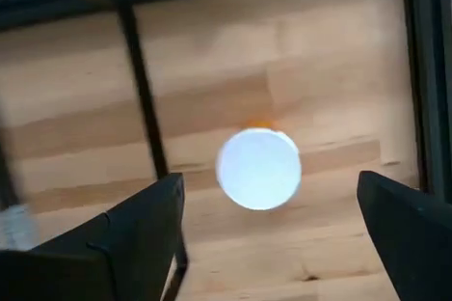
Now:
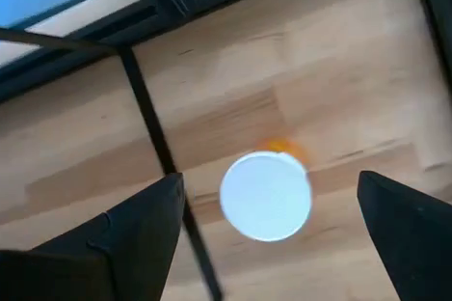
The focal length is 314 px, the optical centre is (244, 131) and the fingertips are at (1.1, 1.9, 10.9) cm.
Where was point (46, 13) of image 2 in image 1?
out of view
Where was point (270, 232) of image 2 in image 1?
[259, 203]
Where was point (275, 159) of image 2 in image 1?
[274, 137]
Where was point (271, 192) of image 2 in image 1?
[265, 166]
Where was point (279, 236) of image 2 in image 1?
[266, 207]
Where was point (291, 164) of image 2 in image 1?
[287, 144]
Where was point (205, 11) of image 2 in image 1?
out of view
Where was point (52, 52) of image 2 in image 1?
out of view
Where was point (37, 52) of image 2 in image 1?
out of view
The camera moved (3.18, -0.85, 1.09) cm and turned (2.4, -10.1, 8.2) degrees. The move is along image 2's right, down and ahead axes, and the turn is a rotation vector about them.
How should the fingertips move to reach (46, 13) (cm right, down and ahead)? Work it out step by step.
In image 1: out of view, so can't triangulate
Estimated depth ~ 23.7 cm
Right of the camera ~ -15.2 cm
Down from the camera ~ -9.0 cm
From the fingertips = (right, down, depth) - fingertips = (-15.2, -9.0, 23.7) - (1.1, 1.9, 10.9) = (-16.3, -10.9, 12.8) cm
Between the fingers? no
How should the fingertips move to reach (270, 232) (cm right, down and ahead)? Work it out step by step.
In image 1: (259, 203)
Lens distortion: small
Corrected for the turn = (259, 203) rotated by (-2.4, 10.1, -8.2) degrees = (327, 212)
Disparity in x = 327 - 270 = 57 px
Pixels from centre = 327 - 244 = 83 px
Depth = (focal length * move right - pixels from centre * move ahead) / disparity = (314 * 3.18 - 83 * 1.09) / 57 = (998.52 - 90.47) / 57 = 908.05 / 57 = 15.9 cm
Right of the camera = (x - centre x) * depth / focal length = (270 - 244) * 15.9 / 314 = 1.3 cm
Down from the camera = (y - centre y) * depth / focal length = (232 - 131) * 15.9 / 314 = 5.1 cm
From the fingertips = (right, down, depth) - fingertips = (1.3, 5.1, 15.9) - (1.1, 1.9, 10.9) = (0.2, 3.2, 5.0) cm
Between the fingers? no
